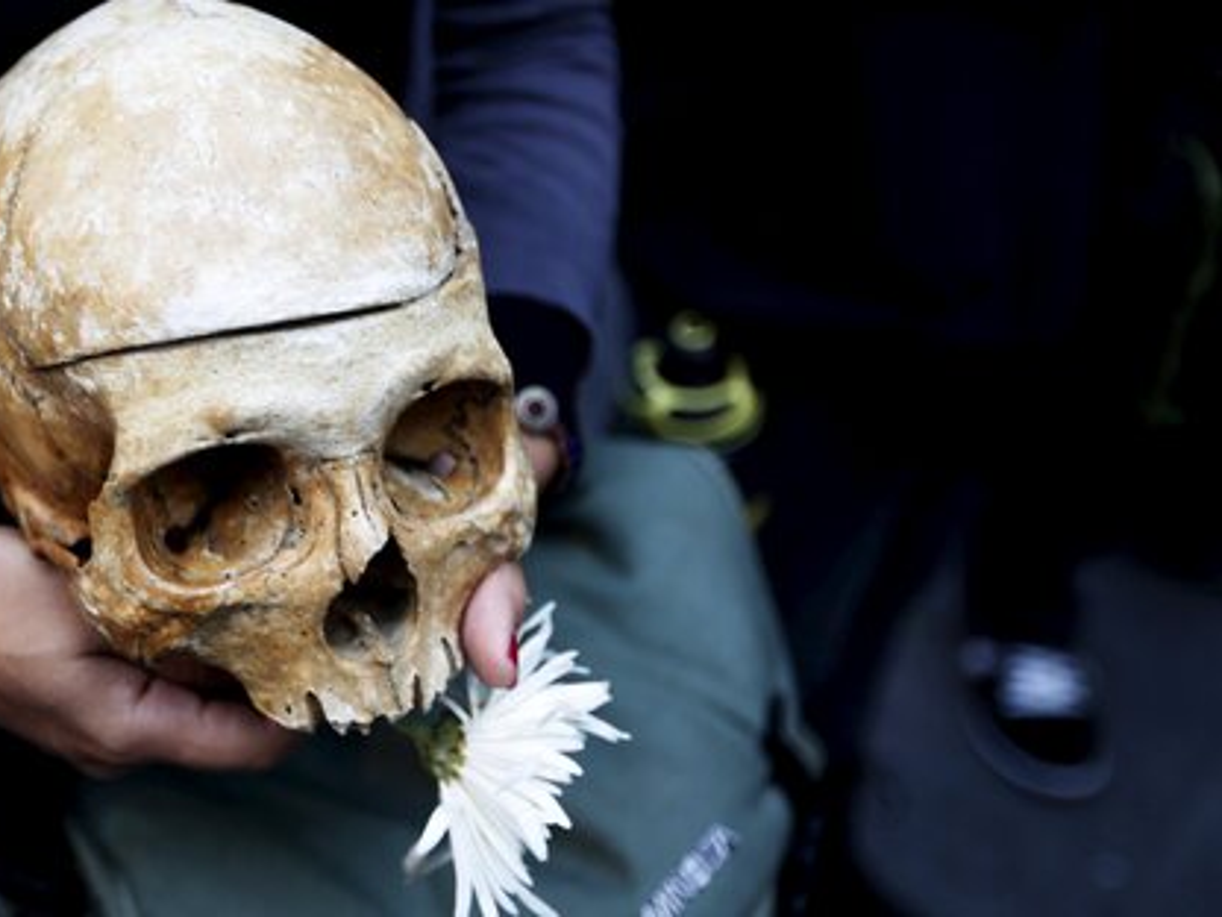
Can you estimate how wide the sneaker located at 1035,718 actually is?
Just about 0.10m.
